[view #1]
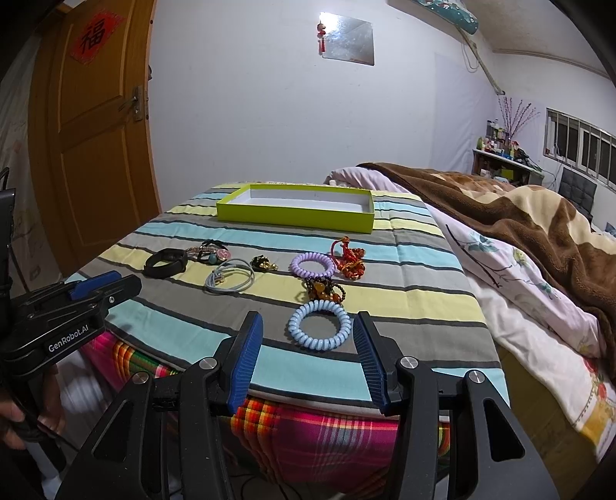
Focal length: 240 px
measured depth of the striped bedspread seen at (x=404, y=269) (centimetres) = 28.1
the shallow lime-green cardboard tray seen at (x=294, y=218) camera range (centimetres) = 38.2
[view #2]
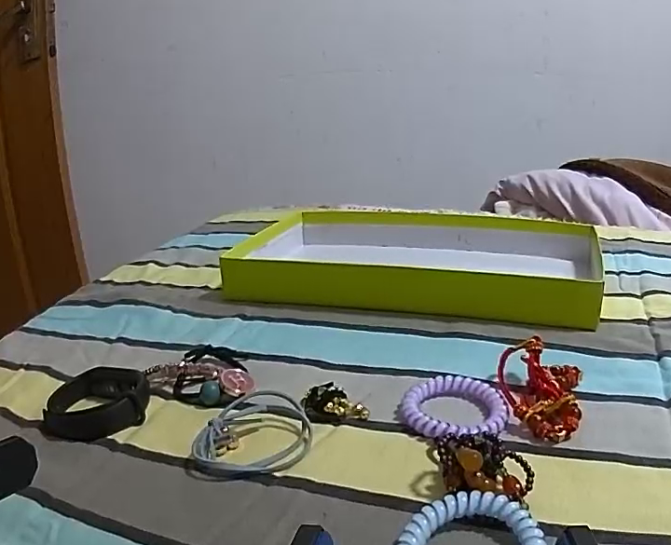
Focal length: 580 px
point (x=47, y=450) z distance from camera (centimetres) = 27.1
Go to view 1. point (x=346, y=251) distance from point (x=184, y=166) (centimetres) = 137.7
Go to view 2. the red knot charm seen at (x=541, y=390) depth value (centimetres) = 26.8
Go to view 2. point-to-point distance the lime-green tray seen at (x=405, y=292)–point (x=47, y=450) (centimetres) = 24.4
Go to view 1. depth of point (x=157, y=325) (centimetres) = 19.4
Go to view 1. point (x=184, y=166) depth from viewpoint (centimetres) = 125.9
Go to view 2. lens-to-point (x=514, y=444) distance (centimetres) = 24.3
